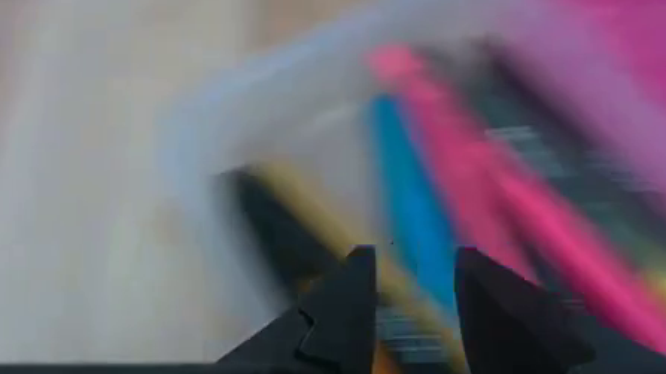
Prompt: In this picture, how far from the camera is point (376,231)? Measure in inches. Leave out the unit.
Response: 6.5

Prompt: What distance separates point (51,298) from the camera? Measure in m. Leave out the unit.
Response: 0.162

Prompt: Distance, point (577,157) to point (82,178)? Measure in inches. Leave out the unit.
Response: 7.0

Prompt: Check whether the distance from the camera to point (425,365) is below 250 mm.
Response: yes

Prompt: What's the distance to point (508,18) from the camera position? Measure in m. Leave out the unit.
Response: 0.194

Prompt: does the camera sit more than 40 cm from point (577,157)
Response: no

